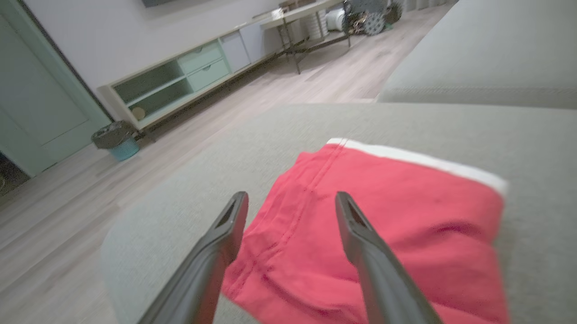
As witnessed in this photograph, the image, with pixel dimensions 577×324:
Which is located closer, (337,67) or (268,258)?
(268,258)

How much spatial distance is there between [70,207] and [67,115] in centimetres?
155.6

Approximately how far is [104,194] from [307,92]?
1.490 m

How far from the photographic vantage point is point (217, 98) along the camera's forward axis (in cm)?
224.7

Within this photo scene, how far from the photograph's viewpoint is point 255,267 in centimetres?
13.9

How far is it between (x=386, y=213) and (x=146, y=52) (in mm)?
2401

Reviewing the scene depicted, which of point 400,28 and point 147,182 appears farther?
point 400,28

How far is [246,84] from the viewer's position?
7.510ft

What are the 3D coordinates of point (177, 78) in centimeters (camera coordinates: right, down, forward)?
(-92.6, -84.5, 183.9)

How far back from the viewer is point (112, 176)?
1533 millimetres

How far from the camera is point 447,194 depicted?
5.53 inches

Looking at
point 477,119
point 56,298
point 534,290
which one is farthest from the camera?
point 56,298

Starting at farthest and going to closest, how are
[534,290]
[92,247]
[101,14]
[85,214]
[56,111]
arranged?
[56,111], [101,14], [85,214], [92,247], [534,290]

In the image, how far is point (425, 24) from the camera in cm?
209.7

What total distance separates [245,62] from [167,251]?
2317 millimetres

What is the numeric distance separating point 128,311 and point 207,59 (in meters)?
2.152

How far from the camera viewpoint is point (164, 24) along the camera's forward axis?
189.5 cm

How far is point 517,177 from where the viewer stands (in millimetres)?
186

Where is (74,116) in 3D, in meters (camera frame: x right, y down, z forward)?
(-2.298, -0.684, 2.294)

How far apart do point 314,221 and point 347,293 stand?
52 mm

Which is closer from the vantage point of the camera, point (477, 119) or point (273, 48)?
point (477, 119)

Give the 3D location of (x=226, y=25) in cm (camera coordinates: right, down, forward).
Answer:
(-64.6, -161.7, 229.0)

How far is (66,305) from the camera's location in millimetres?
762
